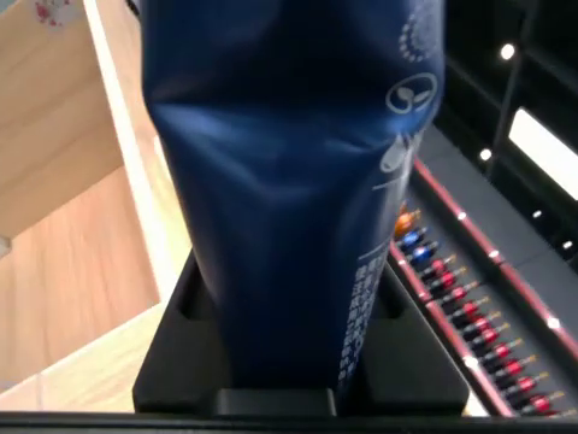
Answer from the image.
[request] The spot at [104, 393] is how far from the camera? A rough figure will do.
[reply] Approx. 292 mm
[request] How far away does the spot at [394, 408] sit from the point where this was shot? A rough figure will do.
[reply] Approx. 67 mm
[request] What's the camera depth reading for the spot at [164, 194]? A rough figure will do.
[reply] Approx. 390 mm
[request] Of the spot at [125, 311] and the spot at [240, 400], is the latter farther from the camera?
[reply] No
